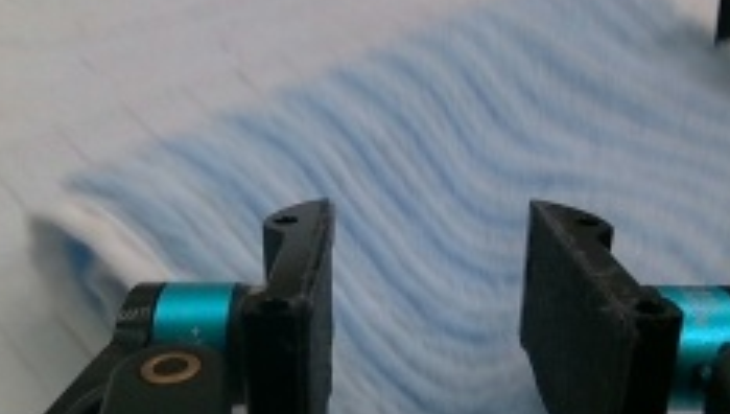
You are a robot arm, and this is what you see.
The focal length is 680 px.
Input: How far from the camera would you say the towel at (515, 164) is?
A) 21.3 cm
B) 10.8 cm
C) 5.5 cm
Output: A
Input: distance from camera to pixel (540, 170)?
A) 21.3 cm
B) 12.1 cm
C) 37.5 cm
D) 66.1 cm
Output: A
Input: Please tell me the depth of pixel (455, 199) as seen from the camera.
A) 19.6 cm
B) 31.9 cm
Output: A
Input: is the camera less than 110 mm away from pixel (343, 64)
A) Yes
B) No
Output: B
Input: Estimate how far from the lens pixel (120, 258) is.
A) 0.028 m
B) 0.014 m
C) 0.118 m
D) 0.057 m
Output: C
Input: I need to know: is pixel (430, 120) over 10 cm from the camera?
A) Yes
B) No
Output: A
